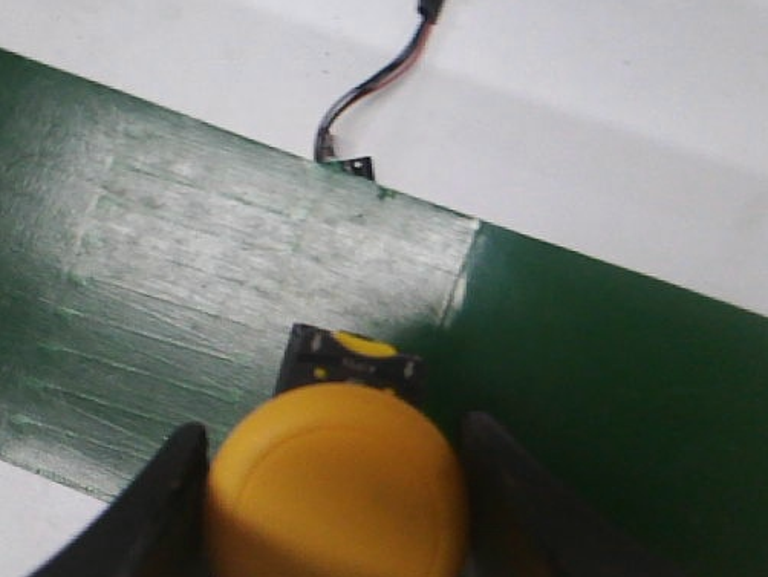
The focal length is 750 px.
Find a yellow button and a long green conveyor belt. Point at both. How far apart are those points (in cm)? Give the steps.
Yellow button: pixel (335, 508), depth ~ 9.8 cm
Long green conveyor belt: pixel (80, 268), depth ~ 29.0 cm
Offset in the image plane ~ 10.1 cm
Depth offset = 29.0 - 9.8 = 19.2 cm
Distance = sqrt(offset in the image plane**2 + depth offset**2) = sqrt(10.1**2 + 19.2**2) = 21.7 cm
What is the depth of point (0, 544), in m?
0.355
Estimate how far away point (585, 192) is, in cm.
34.3
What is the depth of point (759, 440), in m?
0.262
